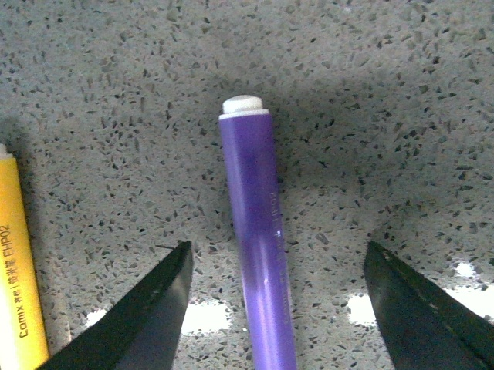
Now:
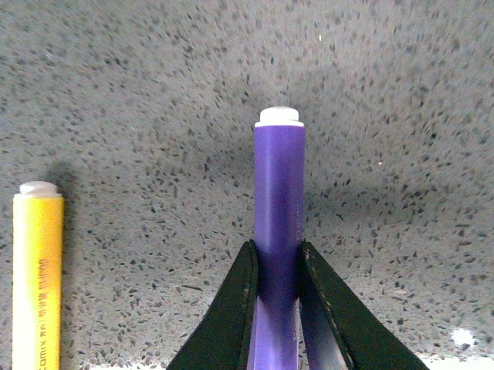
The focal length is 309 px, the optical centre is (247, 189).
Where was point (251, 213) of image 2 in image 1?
[222, 165]
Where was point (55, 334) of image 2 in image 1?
[33, 298]
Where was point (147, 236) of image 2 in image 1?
[112, 195]
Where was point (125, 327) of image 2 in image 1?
[103, 289]
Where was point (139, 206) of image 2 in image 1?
[99, 163]
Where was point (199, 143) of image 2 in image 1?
[157, 86]
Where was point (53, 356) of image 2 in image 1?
[35, 319]
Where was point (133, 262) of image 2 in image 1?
[101, 223]
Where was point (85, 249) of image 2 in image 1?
[49, 212]
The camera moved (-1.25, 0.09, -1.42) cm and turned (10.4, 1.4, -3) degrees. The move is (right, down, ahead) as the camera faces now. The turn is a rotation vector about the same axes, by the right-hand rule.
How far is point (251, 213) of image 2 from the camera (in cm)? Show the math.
Match in image 1: (222, 165)
Lens distortion: small
Without the rotation = (222, 165) rotated by (-10.4, -1.4, 3) degrees = (214, 220)
Parallax in x = 214 - 251 = -37 px
Pixels from centre = 214 - 247 = -33 px
Depth = (focal length * move right - pixels from centre * move ahead) / parallax = (309 * (-1.25) - (-33) * (-1.42)) / (-37) = (-386.25 - 46.86) / (-37) = -433.11 / (-37) = 11.7 cm
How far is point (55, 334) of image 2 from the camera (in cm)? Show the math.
Match in image 1: (33, 298)
Lens distortion: small
Without the rotation = (33, 298) rotated by (-10.4, -1.4, 3) degrees = (-5, 356)
Parallax in x = -5 - 55 = -60 px
Pixels from centre = -5 - 247 = -252 px
Depth = (focal length * move right - pixels from centre * move ahead) / parallax = (309 * (-1.25) - (-252) * (-1.42)) / (-60) = (-386.25 - 357.84) / (-60) = -744.09 / (-60) = 12.4 cm
